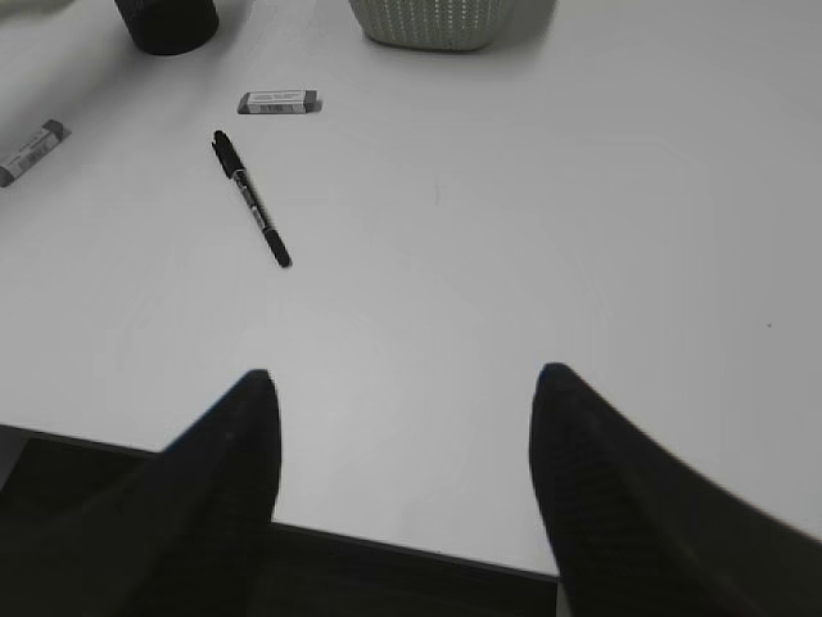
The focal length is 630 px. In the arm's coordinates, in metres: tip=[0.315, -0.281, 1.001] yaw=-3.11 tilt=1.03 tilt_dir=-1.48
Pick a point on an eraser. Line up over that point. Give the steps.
Eraser: at (284, 102)
Where the gripper would land: (446, 598)
Offset right in the picture ≈ -0.109 m
Offset up in the picture ≈ 0.349 m
Picture right, in the arm's axes = (cos(yaw), sin(yaw)) = (cos(-3.11), sin(-3.11)) = (-1.000, -0.032)
Picture up, in the arm's axes = (-sin(yaw), cos(yaw)) = (0.032, -1.000)
Move = offset right × picture right + offset up × picture up = -0.109 × (-1.000, -0.032) + 0.349 × (0.032, -1.000) = (0.120, -0.346) m
Target = tip + move = (0.315, -0.281) + (0.120, -0.346) = (0.435, -0.627) m
Length of the move = √(0.120² + (-0.346)²) = 0.366 m
Lined up to begin with (within 0.02 m)? 0.366 ≥ 0.02, so no
